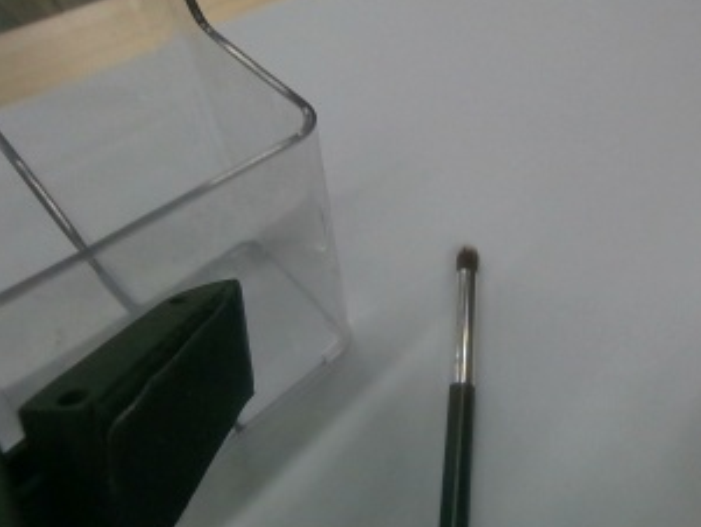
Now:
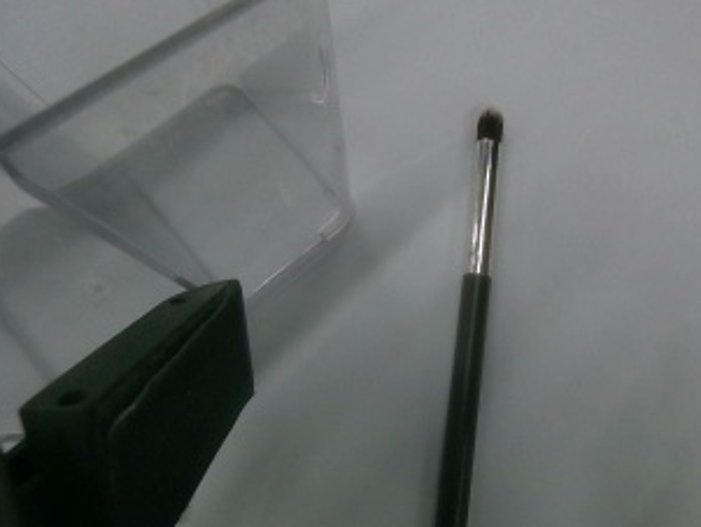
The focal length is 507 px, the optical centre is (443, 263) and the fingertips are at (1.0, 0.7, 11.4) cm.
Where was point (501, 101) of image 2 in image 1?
[478, 240]
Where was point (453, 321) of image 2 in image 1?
[442, 426]
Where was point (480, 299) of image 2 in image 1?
[466, 406]
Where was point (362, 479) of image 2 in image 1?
out of view
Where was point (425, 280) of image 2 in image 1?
[415, 393]
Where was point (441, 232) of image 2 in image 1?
[428, 351]
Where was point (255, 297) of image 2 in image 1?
[263, 414]
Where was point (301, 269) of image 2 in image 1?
[304, 388]
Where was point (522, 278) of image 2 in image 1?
[505, 386]
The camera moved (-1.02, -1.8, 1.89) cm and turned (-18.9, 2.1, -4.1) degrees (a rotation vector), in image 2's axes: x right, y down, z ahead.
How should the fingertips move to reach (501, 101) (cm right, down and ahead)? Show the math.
In image 1: (478, 240)
Lens distortion: small
With the camera's turn undone = (478, 240) rotated by (18.9, -2.1, 4.1) degrees = (469, 66)
Shift in y = 66 - 101 = -35 px
Pixels from centre = 66 - 263 = -197 px
Depth = (focal length × move down - pixels from centre × move ahead) / shift = (507 × (-1.8) - (-197) × 1.89) / (-35) = (-912.6 - (-372.33)) / (-35) = -540.27 / (-35) = 15.4 cm
Right of the camera = (x - centre x) × depth / focal length = (501 - 443) × 15.4 / 507 = 1.8 cm
Down from the camera = (y - centre y) × depth / focal length = (101 - 263) × 15.4 / 507 = -4.9 cm
Offset = (right, down, depth) - fingertips = (1.8, -4.9, 15.4) - (1.0, 0.7, 11.4) = (0.8, -5.6, 4.0) cm
Between the fingers? no
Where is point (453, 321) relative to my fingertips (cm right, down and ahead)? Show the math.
In image 1: (442, 426)
Lens distortion: small
With the camera's turn undone = (442, 426) rotated by (18.9, -2.1, 4.1) degrees = (418, 253)
Shift in y = 253 - 321 = -68 px
Pixels from centre = 253 - 263 = -10 px
Depth = (focal length × move down - pixels from centre × move ahead) / shift = (507 × (-1.8) - (-10) × 1.89) / (-68) = (-912.6 - (-18.9)) / (-68) = -893.7 / (-68) = 13.1 cm
Right of the camera = (x - centre x) × depth / focal length = (453 - 443) × 13.1 / 507 = 0.3 cm
Down from the camera = (y - centre y) × depth / focal length = (321 - 263) × 13.1 / 507 = 1.5 cm
Offset = (right, down, depth) - fingertips = (0.3, 1.5, 13.1) - (1.0, 0.7, 11.4) = (-0.7, 0.8, 1.7) cm
Between the fingers? maybe
